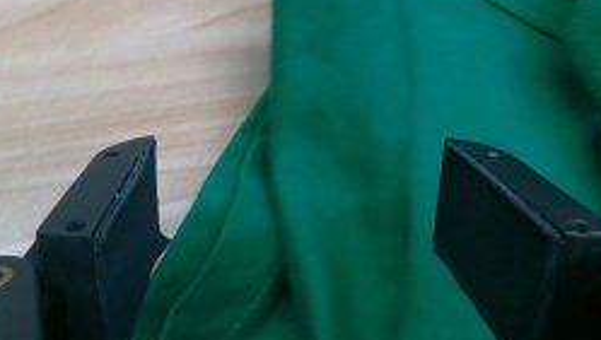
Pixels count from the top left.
more distant: pixel (x=68, y=247) or pixel (x=375, y=109) = pixel (x=375, y=109)
Euclidean pixel (x=401, y=138)–pixel (x=582, y=49) = 70 mm
true distance pixel (x=68, y=247) to pixel (x=177, y=148) = 69 mm
more distant: pixel (x=582, y=49) or pixel (x=177, y=148) = pixel (x=582, y=49)
pixel (x=356, y=160) depth estimate = 133 mm
pixel (x=356, y=160) → pixel (x=372, y=227) length = 18 mm
depth to pixel (x=401, y=138) = 131 mm
